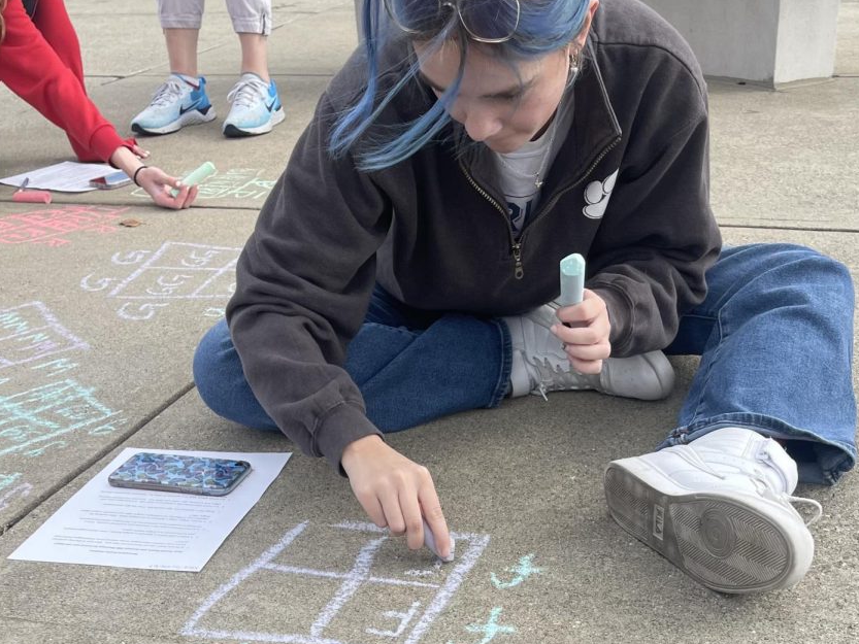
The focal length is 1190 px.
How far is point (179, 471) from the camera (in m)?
1.984
